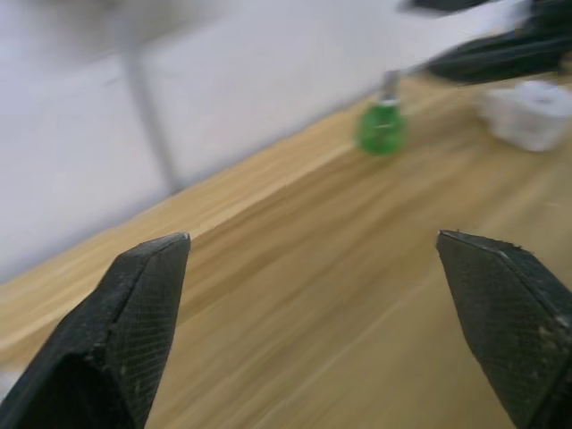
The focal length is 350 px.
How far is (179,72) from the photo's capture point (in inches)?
10.20

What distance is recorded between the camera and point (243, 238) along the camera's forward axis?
303 millimetres

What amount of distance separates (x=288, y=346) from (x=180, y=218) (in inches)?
6.03

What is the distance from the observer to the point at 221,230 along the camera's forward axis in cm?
30.9

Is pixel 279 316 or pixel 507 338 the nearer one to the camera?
pixel 507 338

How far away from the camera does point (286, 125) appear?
375 millimetres

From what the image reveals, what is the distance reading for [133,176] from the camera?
0.940 feet

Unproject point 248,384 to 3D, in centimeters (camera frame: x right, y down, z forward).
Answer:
(-2.5, 11.0, 22.6)

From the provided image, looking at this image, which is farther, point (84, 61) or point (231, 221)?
point (231, 221)

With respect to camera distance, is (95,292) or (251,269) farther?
(251,269)

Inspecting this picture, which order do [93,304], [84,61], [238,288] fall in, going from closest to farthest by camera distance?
[93,304] → [84,61] → [238,288]

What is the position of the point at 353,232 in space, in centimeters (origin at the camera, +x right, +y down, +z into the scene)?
(5.7, 1.6, 30.0)

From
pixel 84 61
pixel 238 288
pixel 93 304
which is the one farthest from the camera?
pixel 238 288

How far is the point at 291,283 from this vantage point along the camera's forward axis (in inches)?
10.66

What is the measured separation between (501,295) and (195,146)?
0.280 m

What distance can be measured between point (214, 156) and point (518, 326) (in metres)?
0.299

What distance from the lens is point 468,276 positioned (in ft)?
0.283

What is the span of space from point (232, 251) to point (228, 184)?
0.079 metres

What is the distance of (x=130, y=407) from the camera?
0.203ft

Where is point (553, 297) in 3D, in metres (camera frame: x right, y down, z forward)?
(0.049, 0.015, 0.063)

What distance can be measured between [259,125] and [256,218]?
0.097m

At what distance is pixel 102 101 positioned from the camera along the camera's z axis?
0.770ft

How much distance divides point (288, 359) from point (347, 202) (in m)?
0.150
